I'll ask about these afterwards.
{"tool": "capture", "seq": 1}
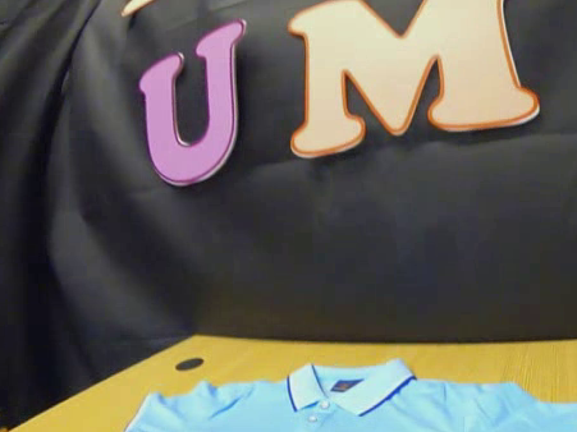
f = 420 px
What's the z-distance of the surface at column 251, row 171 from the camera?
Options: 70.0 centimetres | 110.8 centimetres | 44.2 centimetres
70.0 centimetres
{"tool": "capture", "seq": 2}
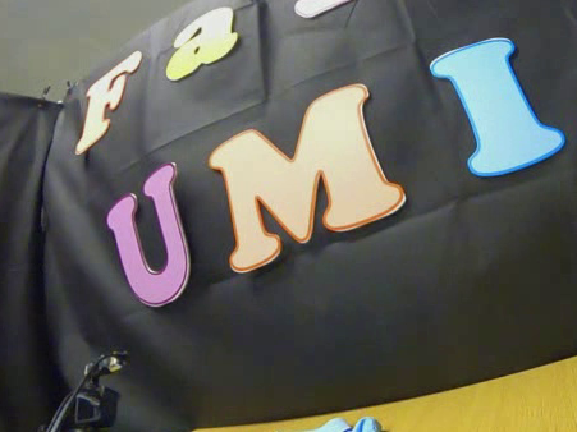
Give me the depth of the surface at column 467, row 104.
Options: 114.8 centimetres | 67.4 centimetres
67.4 centimetres
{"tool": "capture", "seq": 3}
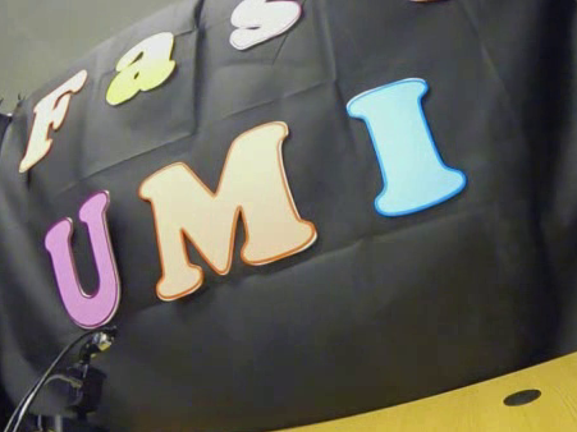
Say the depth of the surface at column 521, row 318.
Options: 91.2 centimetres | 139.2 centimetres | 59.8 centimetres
59.8 centimetres
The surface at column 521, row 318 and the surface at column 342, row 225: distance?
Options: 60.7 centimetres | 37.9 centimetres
37.9 centimetres
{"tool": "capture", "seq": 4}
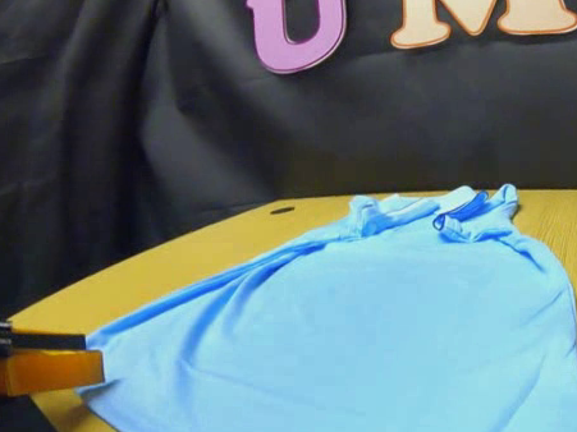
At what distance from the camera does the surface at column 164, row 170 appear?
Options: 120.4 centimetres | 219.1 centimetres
120.4 centimetres
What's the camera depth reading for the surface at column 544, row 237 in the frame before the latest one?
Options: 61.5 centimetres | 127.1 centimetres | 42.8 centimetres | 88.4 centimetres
61.5 centimetres
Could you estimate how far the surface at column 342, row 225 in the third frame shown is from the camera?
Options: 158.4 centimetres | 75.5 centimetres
75.5 centimetres
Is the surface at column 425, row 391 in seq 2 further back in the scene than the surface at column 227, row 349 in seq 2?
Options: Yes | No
No
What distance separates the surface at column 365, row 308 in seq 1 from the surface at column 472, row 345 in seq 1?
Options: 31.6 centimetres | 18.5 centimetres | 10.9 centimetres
18.5 centimetres
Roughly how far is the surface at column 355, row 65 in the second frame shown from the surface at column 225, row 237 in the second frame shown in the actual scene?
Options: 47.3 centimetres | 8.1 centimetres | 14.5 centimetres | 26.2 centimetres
47.3 centimetres
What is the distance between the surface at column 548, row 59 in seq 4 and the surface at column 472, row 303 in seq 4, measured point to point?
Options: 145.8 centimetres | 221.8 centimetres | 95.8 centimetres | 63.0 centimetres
63.0 centimetres
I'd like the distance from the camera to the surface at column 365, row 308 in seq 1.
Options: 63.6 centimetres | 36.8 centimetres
63.6 centimetres
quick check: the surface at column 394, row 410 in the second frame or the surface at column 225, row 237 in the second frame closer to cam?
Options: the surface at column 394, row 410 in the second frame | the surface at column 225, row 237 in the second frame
the surface at column 394, row 410 in the second frame
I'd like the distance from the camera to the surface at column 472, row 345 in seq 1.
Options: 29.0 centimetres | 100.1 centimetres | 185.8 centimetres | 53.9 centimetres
53.9 centimetres
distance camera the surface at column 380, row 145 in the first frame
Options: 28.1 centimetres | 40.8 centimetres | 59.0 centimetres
59.0 centimetres
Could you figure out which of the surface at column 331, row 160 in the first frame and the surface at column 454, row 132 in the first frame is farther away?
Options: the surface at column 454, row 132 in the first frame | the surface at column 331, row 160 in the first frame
the surface at column 331, row 160 in the first frame
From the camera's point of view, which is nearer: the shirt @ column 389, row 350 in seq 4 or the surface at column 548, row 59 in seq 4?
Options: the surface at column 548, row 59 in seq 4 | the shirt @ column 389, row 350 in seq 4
the shirt @ column 389, row 350 in seq 4
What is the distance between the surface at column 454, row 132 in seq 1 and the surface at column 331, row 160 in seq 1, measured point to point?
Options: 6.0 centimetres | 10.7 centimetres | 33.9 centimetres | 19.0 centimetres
19.0 centimetres
